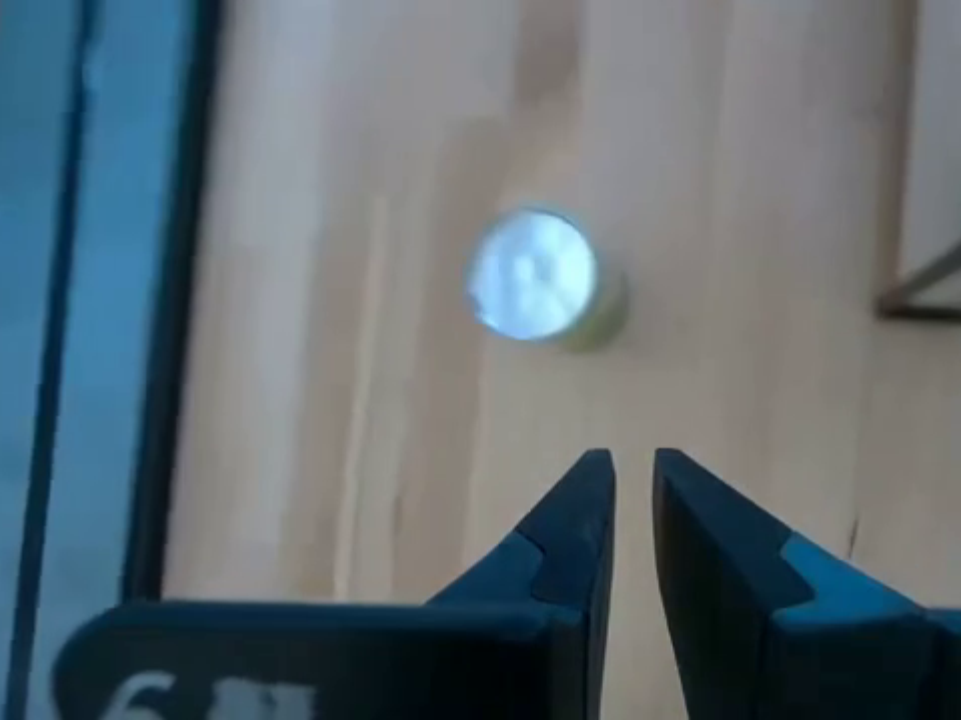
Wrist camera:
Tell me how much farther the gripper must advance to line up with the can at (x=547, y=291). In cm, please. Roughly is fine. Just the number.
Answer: 22
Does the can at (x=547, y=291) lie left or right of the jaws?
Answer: left
